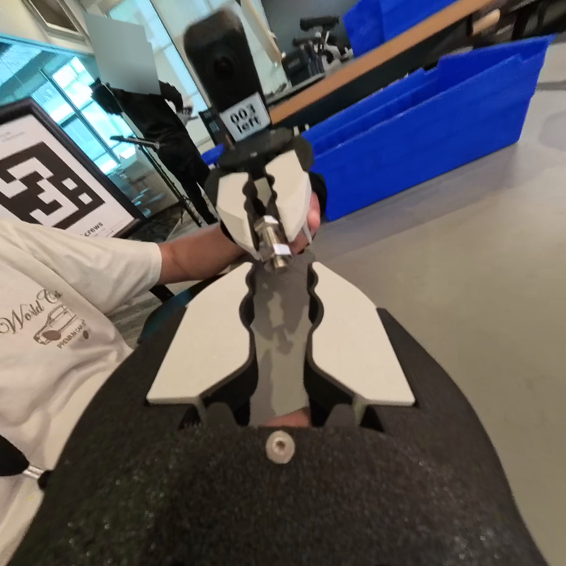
- Give me the range from the camera to pixel (355, 156). Use inches.
- 12.3 inches
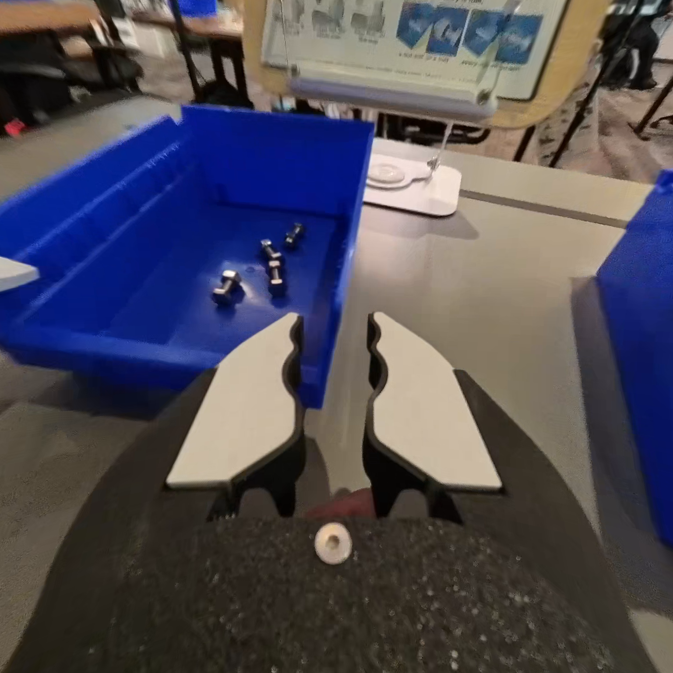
- Give me the range from the camera to pixel (11, 410). Use inches.
- 7.9 inches
